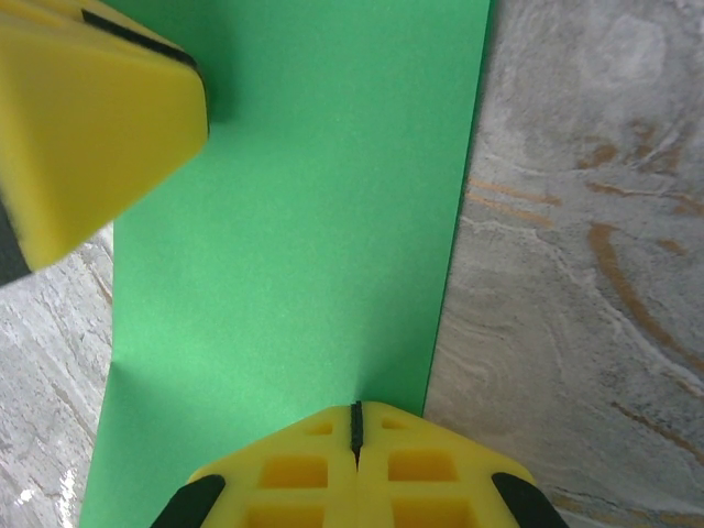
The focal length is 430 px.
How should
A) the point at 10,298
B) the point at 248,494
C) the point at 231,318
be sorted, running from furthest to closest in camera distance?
the point at 10,298 → the point at 231,318 → the point at 248,494

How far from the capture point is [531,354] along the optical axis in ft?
0.25

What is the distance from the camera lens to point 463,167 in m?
0.07

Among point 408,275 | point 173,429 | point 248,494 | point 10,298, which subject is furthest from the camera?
point 10,298

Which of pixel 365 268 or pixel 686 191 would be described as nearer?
pixel 686 191

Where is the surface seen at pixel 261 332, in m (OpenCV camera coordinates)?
(-0.022, 0.017, 0.104)

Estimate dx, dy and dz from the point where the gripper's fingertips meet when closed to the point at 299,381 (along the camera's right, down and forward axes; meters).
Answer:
(-0.014, -0.008, 0.009)

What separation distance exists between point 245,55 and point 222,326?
0.06 meters

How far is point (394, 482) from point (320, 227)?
0.164 feet

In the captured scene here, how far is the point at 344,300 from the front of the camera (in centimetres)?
9.0

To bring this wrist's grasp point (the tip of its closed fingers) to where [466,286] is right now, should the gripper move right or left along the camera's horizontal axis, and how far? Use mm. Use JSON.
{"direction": "right", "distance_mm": 20}

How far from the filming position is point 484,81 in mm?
70

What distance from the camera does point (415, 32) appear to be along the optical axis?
73 millimetres

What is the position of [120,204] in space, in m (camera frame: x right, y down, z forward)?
(-0.039, -0.010, 0.072)

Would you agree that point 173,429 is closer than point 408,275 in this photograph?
No

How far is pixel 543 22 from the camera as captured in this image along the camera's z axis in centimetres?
6.4

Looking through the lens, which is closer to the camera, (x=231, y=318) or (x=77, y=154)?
(x=77, y=154)

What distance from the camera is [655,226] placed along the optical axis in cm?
6.3

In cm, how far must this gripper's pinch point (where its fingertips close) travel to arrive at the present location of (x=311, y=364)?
1.7

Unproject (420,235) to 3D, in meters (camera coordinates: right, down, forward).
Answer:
(0.012, -0.005, 0.080)

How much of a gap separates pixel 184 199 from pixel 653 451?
0.11m

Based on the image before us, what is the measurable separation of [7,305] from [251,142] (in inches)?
5.48

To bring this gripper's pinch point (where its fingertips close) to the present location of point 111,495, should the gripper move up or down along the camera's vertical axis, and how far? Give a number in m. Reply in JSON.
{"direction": "down", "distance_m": 0.048}

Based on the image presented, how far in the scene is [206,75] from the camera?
94 mm

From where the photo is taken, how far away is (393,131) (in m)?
0.08

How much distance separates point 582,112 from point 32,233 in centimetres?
8.3
